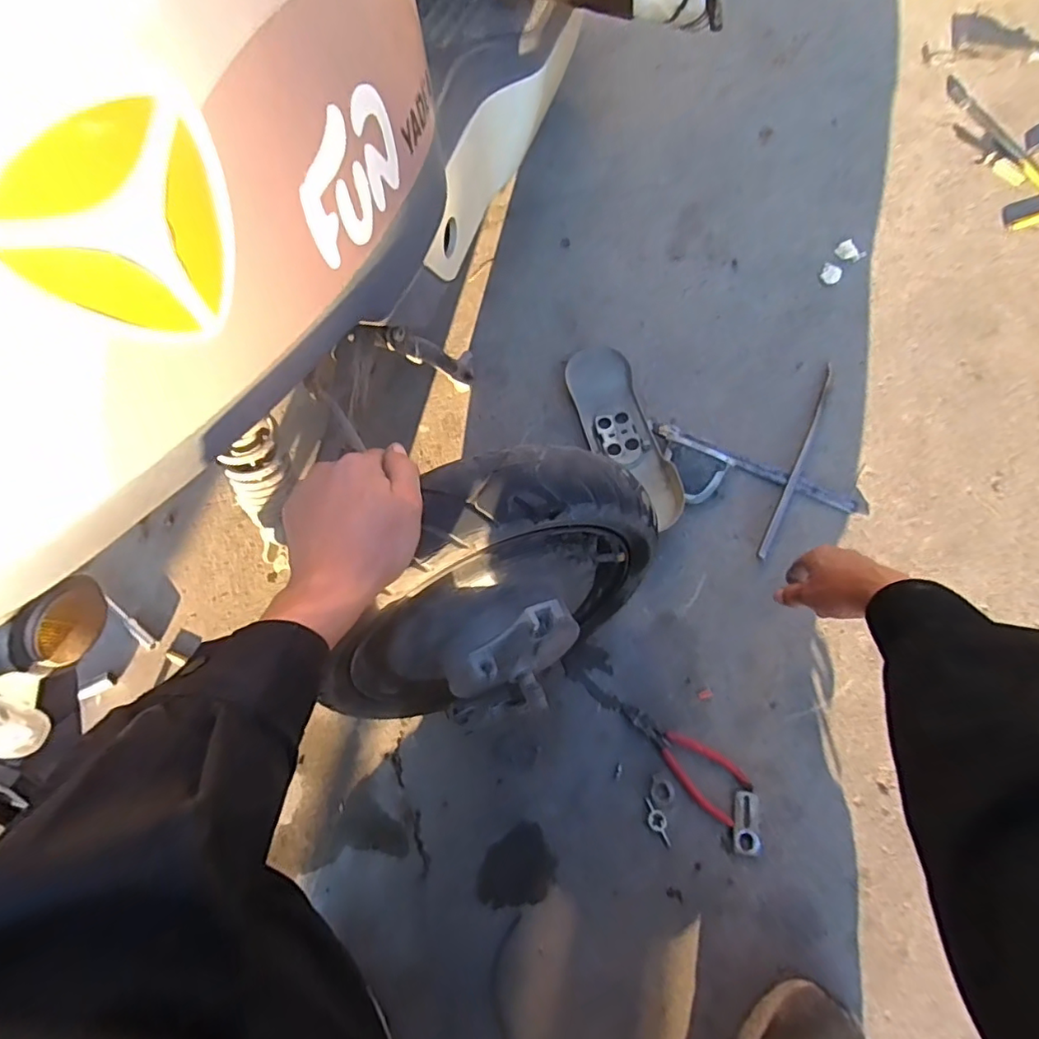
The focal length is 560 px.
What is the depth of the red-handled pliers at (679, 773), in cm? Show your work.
Opposite edges: (621, 704), (733, 830)
Physical size parallel to the image plane ≈ 19.0 cm
Apparent size = √((733 - 621)² + (830 - 704)²) = 169 px
Depth = focal length × physical size / apparent size = 560 × 19.0 / 169 = 63.0 cm
